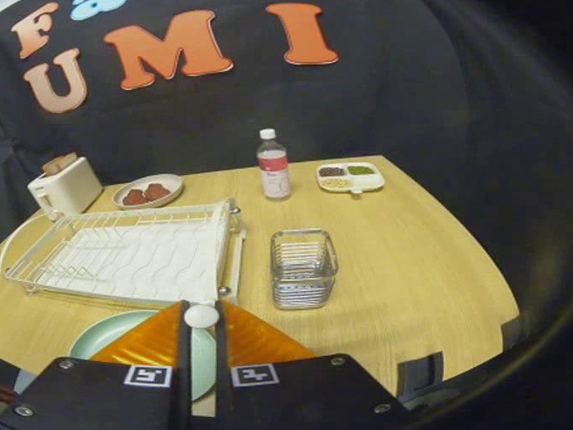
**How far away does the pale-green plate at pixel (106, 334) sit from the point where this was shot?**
296 millimeters

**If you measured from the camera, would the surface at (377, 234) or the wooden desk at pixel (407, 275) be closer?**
the wooden desk at pixel (407, 275)

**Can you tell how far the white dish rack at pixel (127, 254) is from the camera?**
479 millimeters

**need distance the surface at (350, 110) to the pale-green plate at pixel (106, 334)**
830 millimeters

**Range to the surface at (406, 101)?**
722 millimeters

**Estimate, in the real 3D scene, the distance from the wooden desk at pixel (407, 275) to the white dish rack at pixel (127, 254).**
518 millimeters

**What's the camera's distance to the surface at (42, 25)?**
430 millimeters

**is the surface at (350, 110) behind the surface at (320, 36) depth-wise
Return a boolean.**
true

